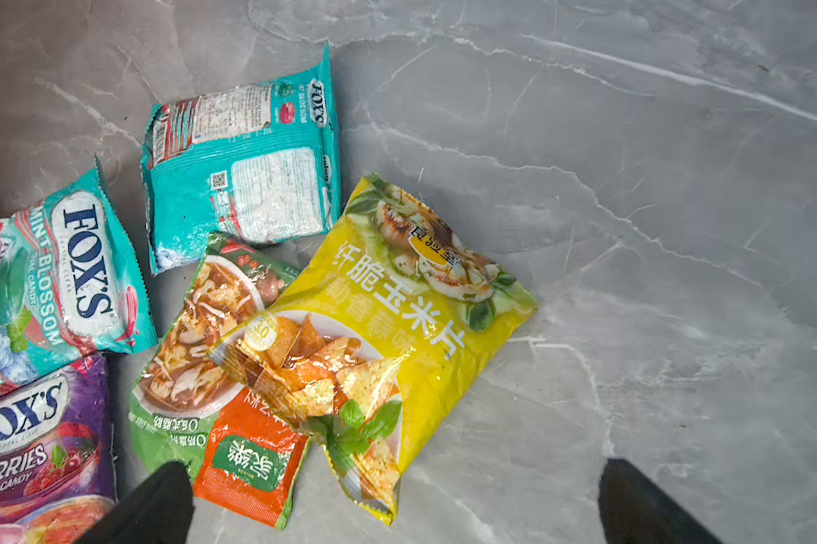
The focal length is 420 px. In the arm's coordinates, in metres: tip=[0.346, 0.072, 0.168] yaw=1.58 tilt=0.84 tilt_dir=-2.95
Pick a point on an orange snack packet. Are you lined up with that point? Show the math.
Orange snack packet: pixel (252, 449)
Going straight down, the gripper lands at: (445, 437)
Offset right in the picture ≈ -0.112 m
Offset up in the picture ≈ -0.006 m
Picture right, in the arm's axes = (cos(yaw), sin(yaw)) = (cos(1.58), sin(1.58)) = (-0.009, 1.000)
Picture up, in the arm's axes = (-sin(yaw), cos(yaw)) = (-1.000, -0.009)
Move = offset right * picture right + offset up * picture up = -0.112 * (-0.009, 1.000) + (-0.006) * (-1.000, -0.009) = (0.007, -0.112) m
New position = tip + move = (0.346, 0.072) + (0.007, -0.112) = (0.353, -0.040) m
Length of the move = sqrt(0.007^2 + (-0.112)^2) = 0.112 m
Lined up (within 0.02 m)? 0.112 >= 0.02, so no
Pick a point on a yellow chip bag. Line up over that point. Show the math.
Yellow chip bag: pixel (363, 357)
Going straight down, the gripper lands at: (445, 437)
Offset right in the picture ≈ -0.037 m
Offset up in the picture ≈ 0.038 m
Picture right, in the arm's axes = (cos(yaw), sin(yaw)) = (cos(1.58), sin(1.58)) = (-0.009, 1.000)
Picture up, in the arm's axes = (-sin(yaw), cos(yaw)) = (-1.000, -0.009)
Move = offset right * picture right + offset up * picture up = -0.037 * (-0.009, 1.000) + 0.038 * (-1.000, -0.009) = (-0.038, -0.037) m
New position = tip + move = (0.346, 0.072) + (-0.038, -0.037) = (0.308, 0.035) m
Length of the move = sqrt((-0.038)^2 + (-0.037)^2) = 0.053 m
Lined up already (within 0.02 m)? 0.053 >= 0.02, so no
